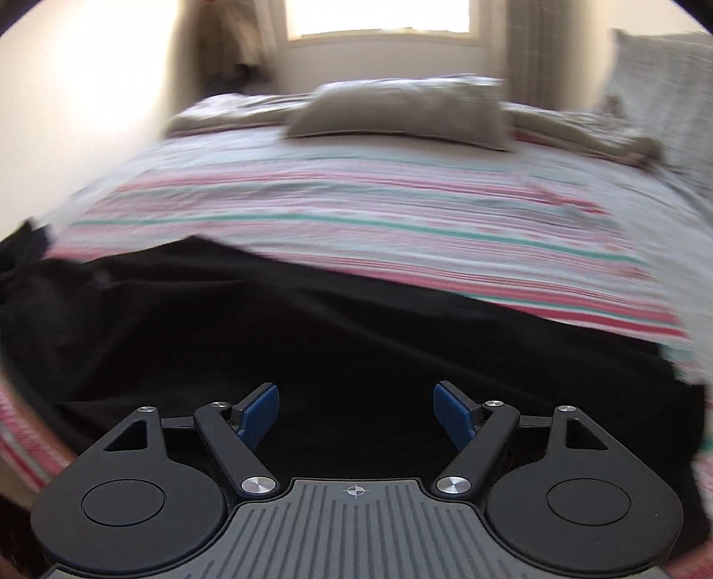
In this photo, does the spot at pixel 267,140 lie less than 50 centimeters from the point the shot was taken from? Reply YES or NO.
NO
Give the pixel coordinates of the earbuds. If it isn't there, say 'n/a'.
n/a
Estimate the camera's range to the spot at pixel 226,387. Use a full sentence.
The distance between the lens and the spot at pixel 226,387 is 23.8 centimeters.
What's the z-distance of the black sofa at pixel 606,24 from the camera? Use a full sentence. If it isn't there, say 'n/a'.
n/a
